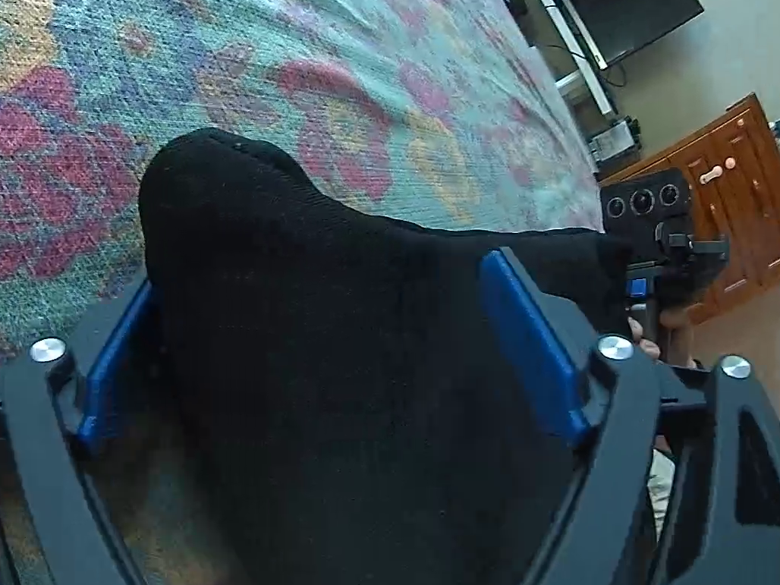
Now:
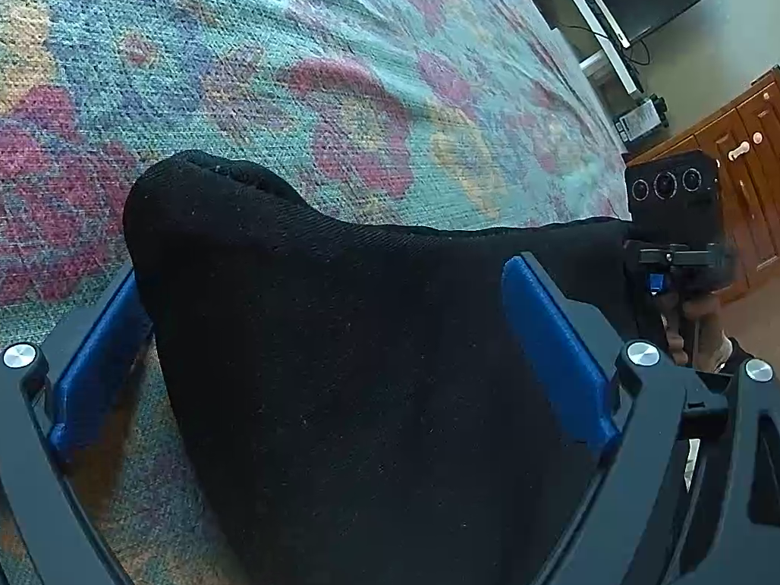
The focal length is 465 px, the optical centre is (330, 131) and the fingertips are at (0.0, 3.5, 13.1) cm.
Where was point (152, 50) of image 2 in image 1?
[149, 40]
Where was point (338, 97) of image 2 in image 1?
[323, 98]
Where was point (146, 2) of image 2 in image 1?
out of view
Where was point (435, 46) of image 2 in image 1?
[417, 56]
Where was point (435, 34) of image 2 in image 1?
[418, 44]
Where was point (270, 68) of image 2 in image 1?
[260, 66]
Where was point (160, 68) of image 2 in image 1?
[157, 58]
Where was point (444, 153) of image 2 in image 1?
[421, 159]
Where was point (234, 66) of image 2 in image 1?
[226, 61]
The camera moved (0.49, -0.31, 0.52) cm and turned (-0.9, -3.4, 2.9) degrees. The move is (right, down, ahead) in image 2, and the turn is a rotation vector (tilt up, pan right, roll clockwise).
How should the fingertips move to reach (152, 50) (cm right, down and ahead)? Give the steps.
Match in image 1: (149, 40)
Lens distortion: small
With the camera's turn undone = (149, 40) rotated by (0.9, 3.4, -2.9) degrees = (175, 43)
Disparity in x = 175 - 152 = 23 px
Pixels from centre = 175 - 330 = -155 px
Depth = (focal length * move right - pixels from centre * move ahead) / disparity = (465 * 0.49 - (-155) * 0.52) / 23 = (227.85 - (-80.6)) / 23 = 308.45 / 23 = 13.4 cm
Right of the camera: about -5.5 cm
Down from the camera: about -2.5 cm
From the fingertips = (right, down, depth) - fingertips = (-5.5, -2.5, 13.4) - (0.0, 3.5, 13.1) = (-5.5, -6.0, 0.3) cm
Would the fingertips close on that exact spot? no
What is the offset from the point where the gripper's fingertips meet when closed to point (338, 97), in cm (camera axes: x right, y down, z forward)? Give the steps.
Match in image 1: (323, 98)
Lens distortion: small
With the camera's turn undone = (323, 98) rotated by (0.9, 3.4, -2.9) degrees = (349, 90)
Disparity in x = 349 - 338 = 11 px
Pixels from centre = 349 - 330 = 19 px
Depth = (focal length * move right - pixels from centre * move ahead) / disparity = (465 * 0.49 - 19 * 0.52) / 11 = (227.85 - 9.88) / 11 = 217.97 / 11 = 19.8 cm
Right of the camera = (x - centre x) * depth / focal length = (338 - 330) * 19.8 / 465 = 0.3 cm
Down from the camera = (y - centre y) * depth / focal length = (97 - 131) * 19.8 / 465 = -1.4 cm
From the fingertips = (right, down, depth) - fingertips = (0.3, -1.4, 19.8) - (0.0, 3.5, 13.1) = (0.3, -4.9, 6.7) cm
Would the fingertips close on that exact spot? no
